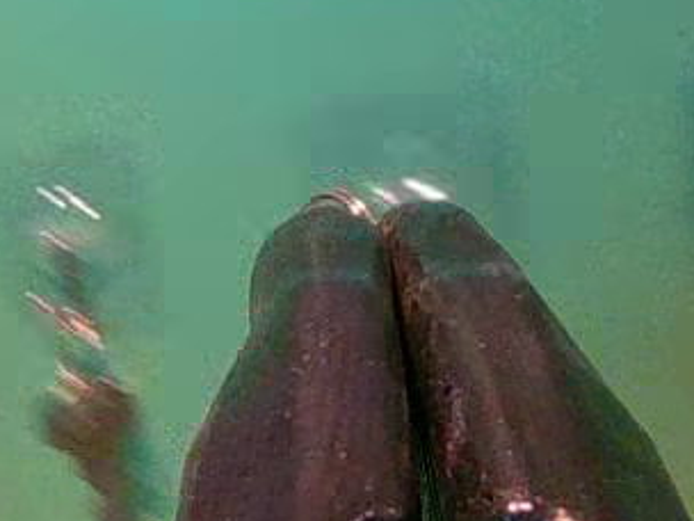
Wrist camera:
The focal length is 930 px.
> Depth of pixel [357, 398] from the viewer? Reply in plain English.
From the viewpoint of this photo, pixel [357, 398] is 6.7cm away.
> How far is pixel [569, 426] from me, looking through this camera? Reply in plain English.
The picture puts pixel [569, 426] at a depth of 6.6cm.
> I need the depth offset of pixel [151, 380] relative to pixel [617, 126], please. Reply in plain English.
Pixel [151, 380] is farther from the camera than pixel [617, 126] by 6.1cm.
> Estimate depth: pixel [471, 115]. Reply in plain English.
Pixel [471, 115] sits 22.1cm from the camera.
> How far is pixel [3, 1] from where the picture was taken? Reply in plain English.
Pixel [3, 1] sits 25.2cm from the camera.
> Could you estimate how far pixel [55, 469] is from the camera? Reply in plain English.
The picture puts pixel [55, 469] at a depth of 29.9cm.
> How far is it from pixel [3, 1] over to pixel [471, 115]? Reply in plain English.
Straight-line distance, pixel [3, 1] to pixel [471, 115]: 13.6cm.
